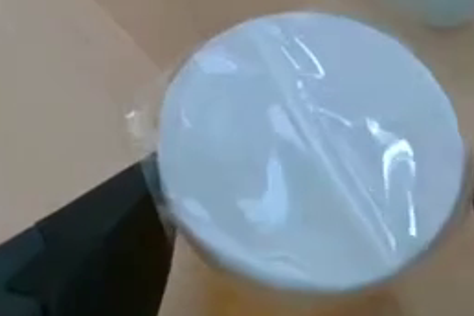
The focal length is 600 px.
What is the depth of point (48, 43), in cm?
17.5
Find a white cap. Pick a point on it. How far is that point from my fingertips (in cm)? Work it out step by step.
Where the fingertips would meet: pixel (338, 184), depth: about 10.9 cm
White cap: pixel (311, 146), depth: about 9.3 cm
Ahead = object depth - fingertip depth = 9.3 - 10.9 = -1.6 cm
Right of the fingertips: about -0.6 cm
Down from the fingertips: about -0.9 cm
Distance = sqrt(ahead^2 + right^2 + down^2) = sqrt((-1.6)^2 + (-0.6)^2 + (-0.9)^2) = 1.9 cm
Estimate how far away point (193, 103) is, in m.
0.096
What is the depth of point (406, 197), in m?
0.089
